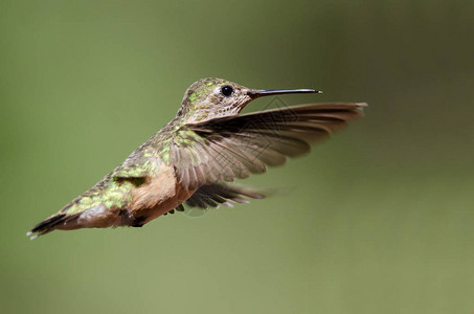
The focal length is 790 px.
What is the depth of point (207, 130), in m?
0.200
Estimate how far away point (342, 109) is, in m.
0.183
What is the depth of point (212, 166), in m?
0.201
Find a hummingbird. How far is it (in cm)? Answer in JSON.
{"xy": [203, 156], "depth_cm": 20.2}
